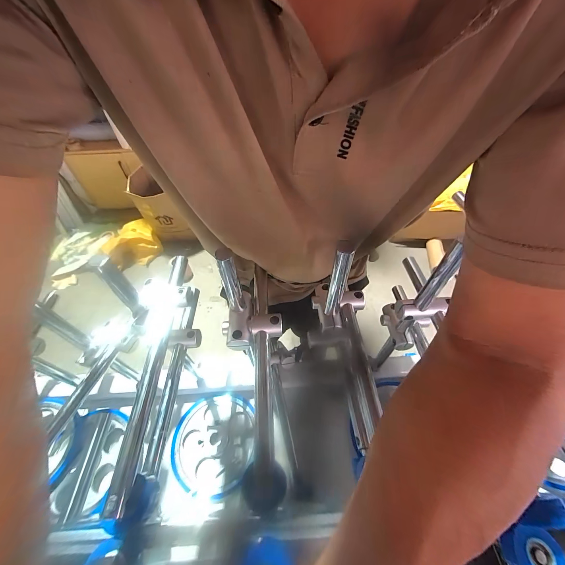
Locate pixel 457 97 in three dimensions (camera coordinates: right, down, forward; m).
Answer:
(0.089, -0.094, 0.125)

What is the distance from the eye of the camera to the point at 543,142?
0.114 m

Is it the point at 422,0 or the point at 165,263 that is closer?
the point at 422,0

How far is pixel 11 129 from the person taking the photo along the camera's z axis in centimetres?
10.9

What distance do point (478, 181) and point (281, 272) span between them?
0.276 m

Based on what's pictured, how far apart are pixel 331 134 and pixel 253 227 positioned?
0.133 metres

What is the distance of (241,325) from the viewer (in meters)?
0.348

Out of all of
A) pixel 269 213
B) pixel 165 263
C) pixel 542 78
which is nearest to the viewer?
pixel 542 78

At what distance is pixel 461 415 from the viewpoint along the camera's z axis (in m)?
0.156

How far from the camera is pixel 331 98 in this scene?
0.437ft

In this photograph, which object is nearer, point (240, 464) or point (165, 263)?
point (240, 464)

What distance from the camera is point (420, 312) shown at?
38.2 centimetres

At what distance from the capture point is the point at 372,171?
17.2cm

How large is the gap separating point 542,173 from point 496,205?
0.021 meters

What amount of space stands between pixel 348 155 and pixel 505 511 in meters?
0.231

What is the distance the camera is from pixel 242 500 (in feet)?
1.567

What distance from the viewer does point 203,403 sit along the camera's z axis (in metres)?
0.591

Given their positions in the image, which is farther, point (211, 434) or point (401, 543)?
point (211, 434)

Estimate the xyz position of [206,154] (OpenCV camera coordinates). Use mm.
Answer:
(-56, -95, 182)

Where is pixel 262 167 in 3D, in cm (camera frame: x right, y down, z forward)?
(-1.6, -8.8, 18.9)

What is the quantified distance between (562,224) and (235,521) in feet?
2.022

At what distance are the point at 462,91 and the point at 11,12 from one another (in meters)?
0.208

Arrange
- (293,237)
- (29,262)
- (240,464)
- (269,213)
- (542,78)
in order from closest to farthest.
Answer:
(542,78)
(29,262)
(269,213)
(293,237)
(240,464)
